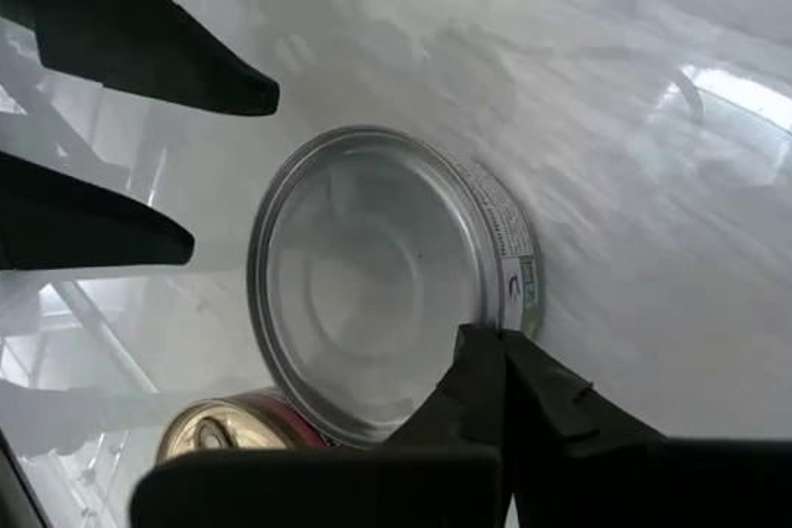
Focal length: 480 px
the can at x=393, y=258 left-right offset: left by 2.6 cm
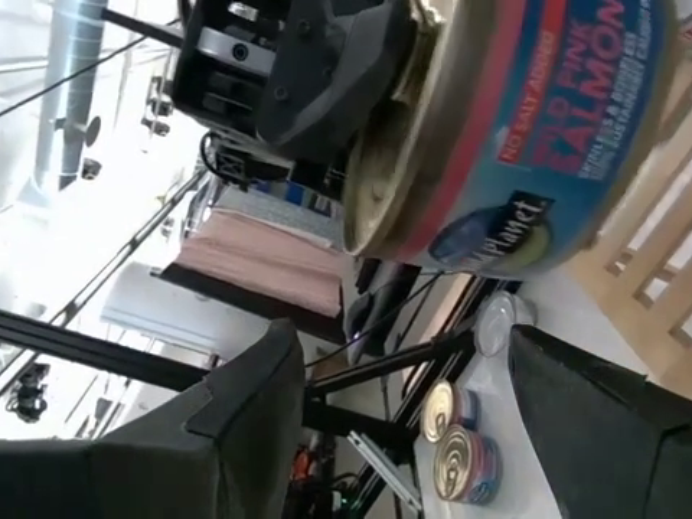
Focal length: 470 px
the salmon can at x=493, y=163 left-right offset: right by 1.2 cm
